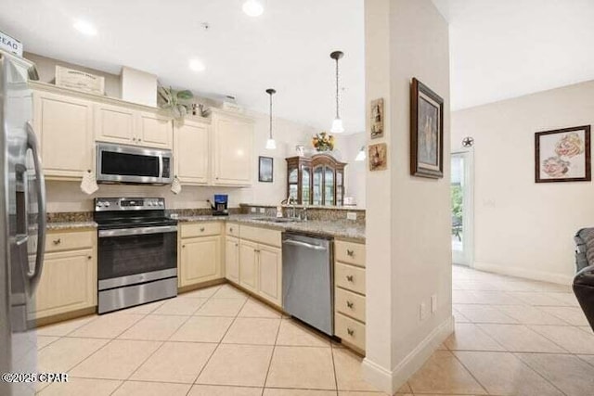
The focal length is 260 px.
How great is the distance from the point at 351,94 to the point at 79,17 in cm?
308

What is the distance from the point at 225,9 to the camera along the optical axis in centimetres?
205

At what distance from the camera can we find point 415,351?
1.71 metres

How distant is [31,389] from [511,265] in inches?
204

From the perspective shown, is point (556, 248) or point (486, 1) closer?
point (486, 1)

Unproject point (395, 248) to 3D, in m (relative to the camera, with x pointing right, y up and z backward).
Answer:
(0.59, -0.30, -1.52)

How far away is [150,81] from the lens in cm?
314

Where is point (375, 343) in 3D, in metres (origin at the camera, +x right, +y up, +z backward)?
(0.48, -0.89, -1.57)

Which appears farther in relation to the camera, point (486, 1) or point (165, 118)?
point (165, 118)

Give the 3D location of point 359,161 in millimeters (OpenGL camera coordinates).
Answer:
(1451, 839, -5930)

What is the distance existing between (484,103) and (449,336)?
3.63 metres

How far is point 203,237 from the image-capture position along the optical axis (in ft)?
10.6

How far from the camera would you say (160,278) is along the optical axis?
289cm

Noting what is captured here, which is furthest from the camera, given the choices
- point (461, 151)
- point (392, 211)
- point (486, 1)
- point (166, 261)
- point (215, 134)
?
point (461, 151)

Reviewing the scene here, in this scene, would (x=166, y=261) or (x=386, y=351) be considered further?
(x=166, y=261)

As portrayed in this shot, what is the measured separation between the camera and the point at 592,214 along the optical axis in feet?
10.4

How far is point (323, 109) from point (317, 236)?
3.03 m

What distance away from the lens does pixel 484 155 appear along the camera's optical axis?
4035 mm

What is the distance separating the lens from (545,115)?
352 centimetres

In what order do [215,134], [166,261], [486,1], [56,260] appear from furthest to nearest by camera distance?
[215,134]
[166,261]
[56,260]
[486,1]

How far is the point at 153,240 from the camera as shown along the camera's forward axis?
2.86 m

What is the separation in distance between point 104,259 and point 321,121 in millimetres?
4191

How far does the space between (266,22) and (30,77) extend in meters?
2.31
